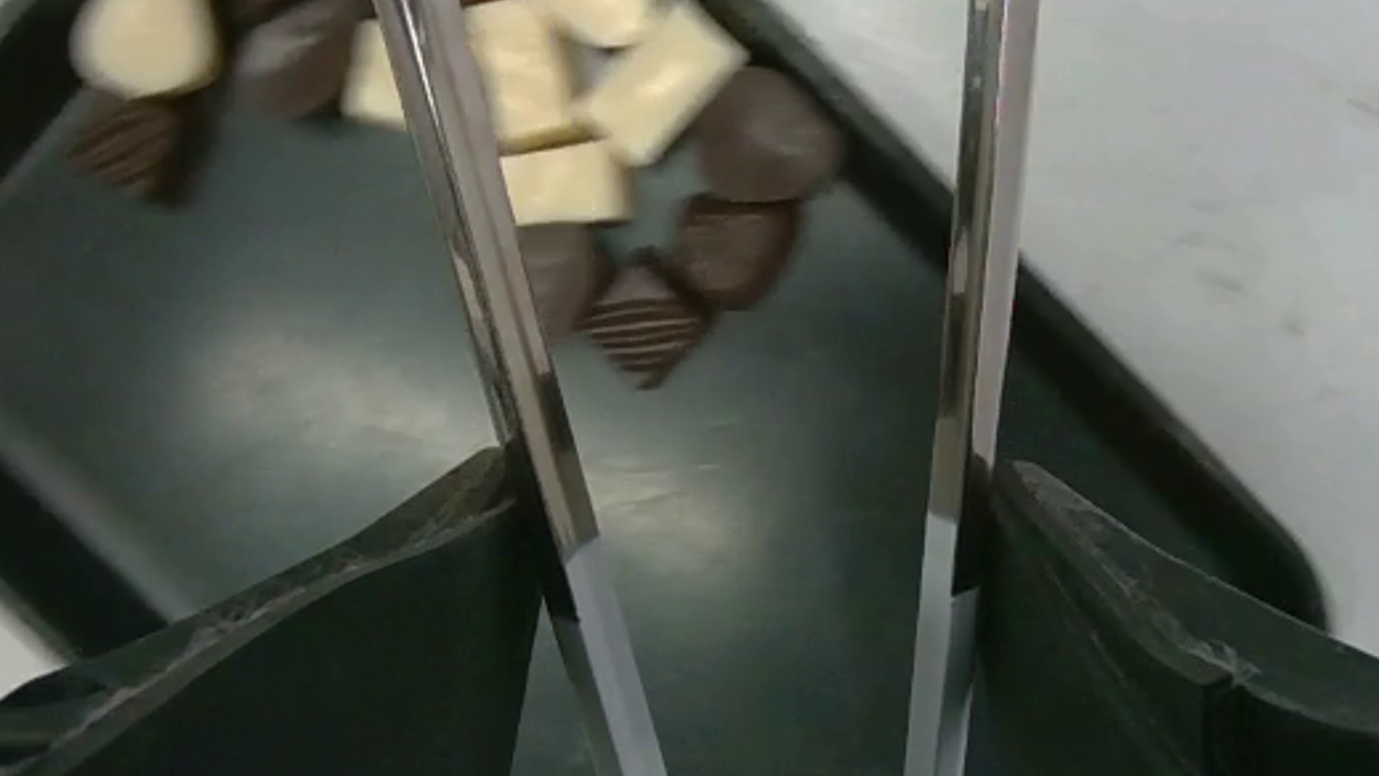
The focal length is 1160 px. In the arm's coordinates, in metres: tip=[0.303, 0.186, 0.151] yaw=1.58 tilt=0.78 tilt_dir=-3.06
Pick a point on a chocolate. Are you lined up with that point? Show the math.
Chocolate: pixel (771, 144)
Where the gripper would land if lowered vertically: (800, 361)
Gap right in the picture ~ -0.006 m
Gap up in the picture ~ 0.052 m
Picture right, in the arm's axes = (cos(yaw), sin(yaw)) = (cos(1.58), sin(1.58)) = (-0.009, 1.000)
Picture up, in the arm's axes = (-sin(yaw), cos(yaw)) = (-1.000, -0.009)
Move = gap right * picture right + gap up * picture up = -0.006 * (-0.009, 1.000) + 0.052 * (-1.000, -0.009) = (-0.052, -0.006) m
Goal = tip + move = (0.303, 0.186) + (-0.052, -0.006) = (0.251, 0.180) m
Length of the move = sqrt((-0.052)**2 + (-0.006)**2) = 0.052 m
Lined up (within 0.02 m)? 0.052 >= 0.02, so no
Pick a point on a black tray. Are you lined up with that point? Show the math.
Black tray: pixel (147, 394)
Where the gripper would land if lowered vertically: (800, 361)
Gap right in the picture ~ -0.173 m
Gap up in the picture ~ -0.010 m
Picture right, in the arm's axes = (cos(yaw), sin(yaw)) = (cos(1.58), sin(1.58)) = (-0.009, 1.000)
Picture up, in the arm's axes = (-sin(yaw), cos(yaw)) = (-1.000, -0.009)
Move = gap right * picture right + gap up * picture up = -0.173 * (-0.009, 1.000) + (-0.010) * (-1.000, -0.009) = (0.012, -0.173) m
Goal = tip + move = (0.303, 0.186) + (0.012, -0.173) = (0.315, 0.013) m
Length of the move = sqrt(0.012**2 + (-0.173)**2) = 0.173 m
Lined up (within 0.02 m)? 0.173 >= 0.02, so no
